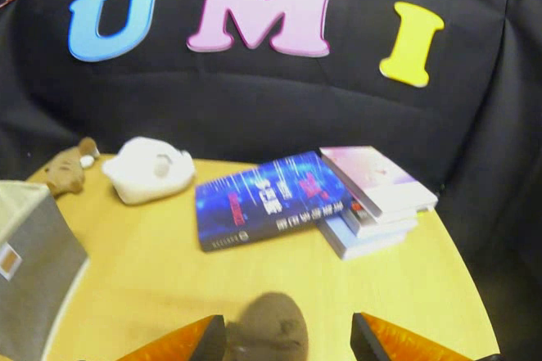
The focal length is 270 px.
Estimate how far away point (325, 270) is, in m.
0.426
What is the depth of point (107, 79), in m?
0.545
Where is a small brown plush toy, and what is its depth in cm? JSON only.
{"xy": [65, 176], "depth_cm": 48.2}
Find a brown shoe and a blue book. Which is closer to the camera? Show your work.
Brown shoe: pixel (255, 336), depth ≈ 24.6 cm
Blue book: pixel (266, 200), depth ≈ 45.9 cm
Depths: 24.6 < 45.9
Answer: brown shoe
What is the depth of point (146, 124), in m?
0.661
